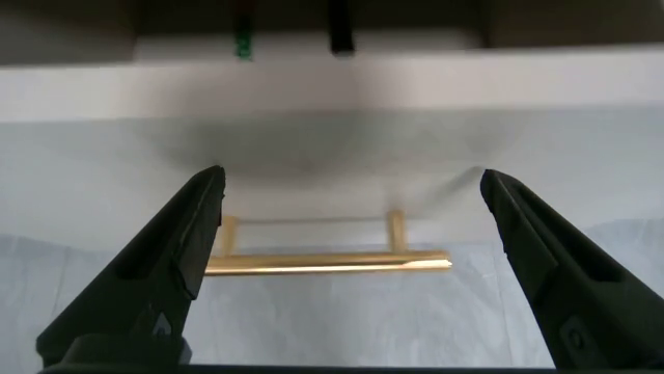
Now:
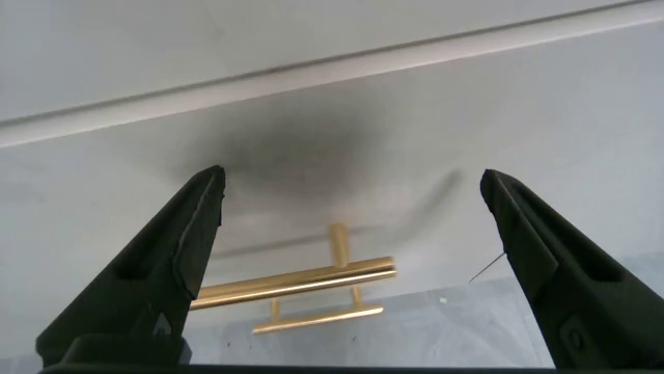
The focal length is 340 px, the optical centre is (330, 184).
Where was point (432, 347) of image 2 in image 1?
[408, 274]
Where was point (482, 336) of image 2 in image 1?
[454, 269]
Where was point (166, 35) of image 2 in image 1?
out of view
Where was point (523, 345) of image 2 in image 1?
[487, 281]
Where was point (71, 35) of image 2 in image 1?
out of view
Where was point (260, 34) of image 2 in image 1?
out of view
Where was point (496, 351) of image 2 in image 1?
[463, 284]
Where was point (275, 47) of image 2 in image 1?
out of view
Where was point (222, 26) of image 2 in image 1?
out of view
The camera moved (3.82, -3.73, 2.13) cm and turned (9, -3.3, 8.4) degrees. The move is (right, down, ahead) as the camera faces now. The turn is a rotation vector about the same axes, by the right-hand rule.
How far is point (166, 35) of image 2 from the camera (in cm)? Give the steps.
Match in image 1: out of view, so can't triangulate
Depth ~ 10.5 cm
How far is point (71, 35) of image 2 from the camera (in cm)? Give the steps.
Match in image 1: out of view, so can't triangulate
Depth ~ 9.9 cm
